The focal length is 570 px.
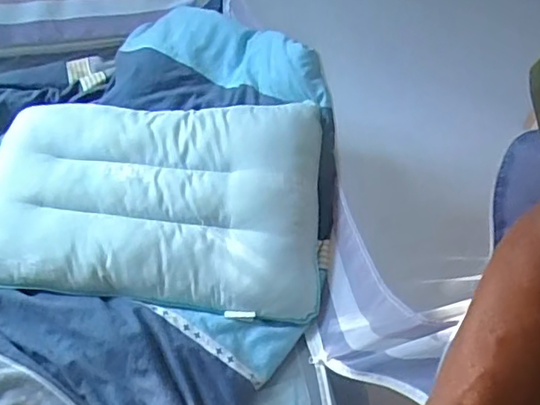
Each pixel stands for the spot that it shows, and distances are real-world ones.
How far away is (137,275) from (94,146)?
0.786 ft

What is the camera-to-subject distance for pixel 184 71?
3.457 feet

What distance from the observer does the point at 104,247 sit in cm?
86.9

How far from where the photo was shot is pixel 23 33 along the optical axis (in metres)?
1.249

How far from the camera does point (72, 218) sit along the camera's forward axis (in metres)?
0.890

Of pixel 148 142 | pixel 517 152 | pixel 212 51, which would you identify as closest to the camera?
pixel 517 152

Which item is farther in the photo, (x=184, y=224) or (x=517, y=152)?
(x=184, y=224)

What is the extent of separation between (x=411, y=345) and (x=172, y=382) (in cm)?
35.4

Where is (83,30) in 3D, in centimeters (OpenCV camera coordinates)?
(-41.5, -38.3, 126.8)

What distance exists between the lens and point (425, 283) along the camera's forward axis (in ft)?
2.301

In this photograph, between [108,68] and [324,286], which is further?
[108,68]

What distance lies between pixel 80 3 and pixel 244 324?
0.779 meters

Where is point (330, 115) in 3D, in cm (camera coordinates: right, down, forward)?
(9.9, -14.3, 95.4)

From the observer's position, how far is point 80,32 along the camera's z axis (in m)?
1.272

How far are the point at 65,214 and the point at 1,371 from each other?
252 mm

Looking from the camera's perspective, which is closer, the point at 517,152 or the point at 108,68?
the point at 517,152

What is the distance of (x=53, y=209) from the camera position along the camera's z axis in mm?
899

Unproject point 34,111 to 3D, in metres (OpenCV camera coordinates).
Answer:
(-0.421, -0.163, 1.011)

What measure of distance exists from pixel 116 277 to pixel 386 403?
18.03 inches

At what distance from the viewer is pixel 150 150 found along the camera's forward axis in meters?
0.936

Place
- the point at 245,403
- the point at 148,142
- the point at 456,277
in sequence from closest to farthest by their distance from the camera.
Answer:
the point at 456,277, the point at 245,403, the point at 148,142

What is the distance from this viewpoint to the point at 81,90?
108.5 cm

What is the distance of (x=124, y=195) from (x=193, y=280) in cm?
18.1
